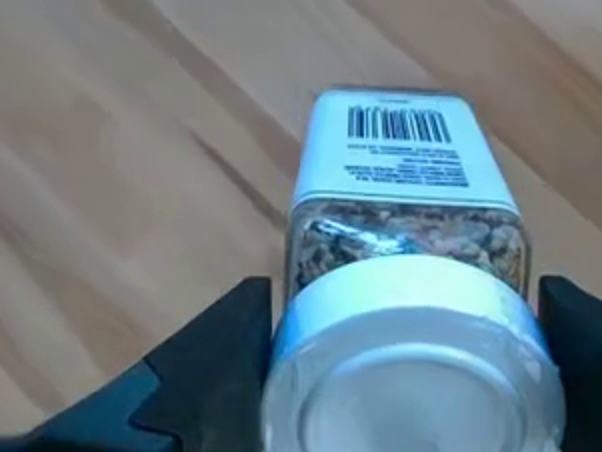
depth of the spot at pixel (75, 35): 23.5 centimeters.
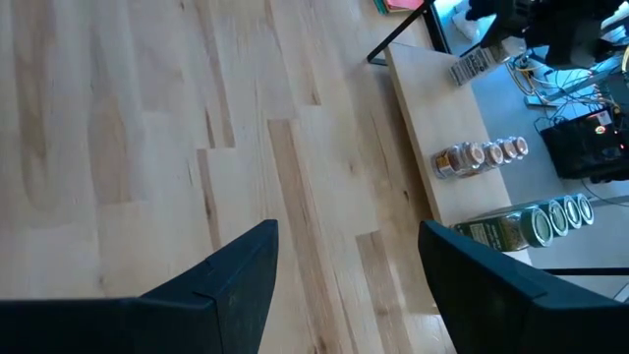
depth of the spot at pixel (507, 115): 257.2 centimeters.
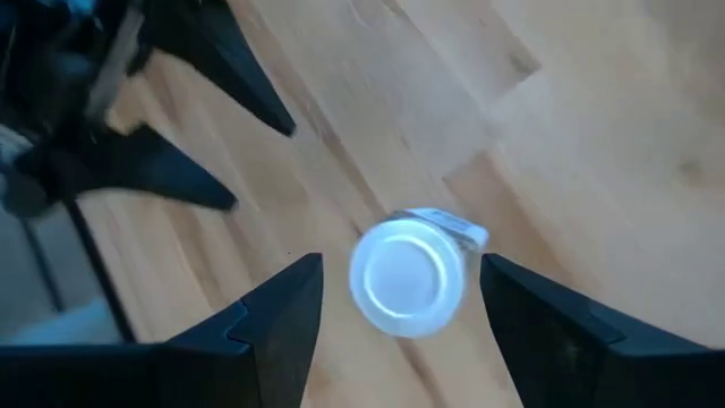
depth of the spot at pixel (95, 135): 18.5 centimeters.
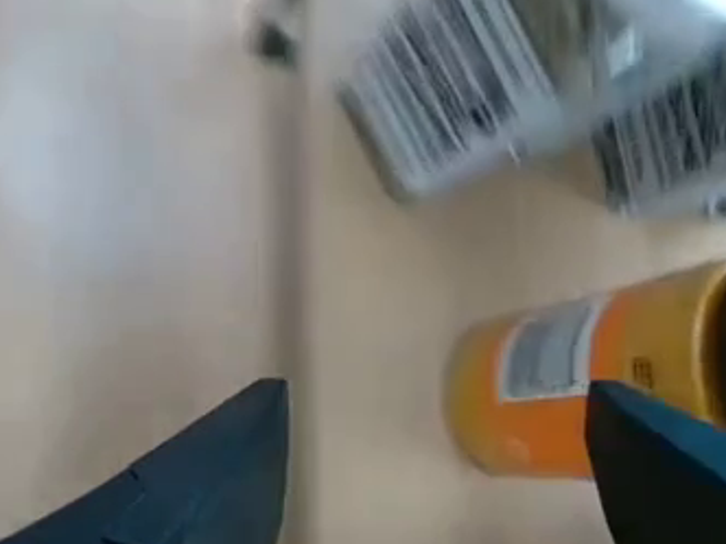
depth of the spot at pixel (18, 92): 21.2 centimeters.
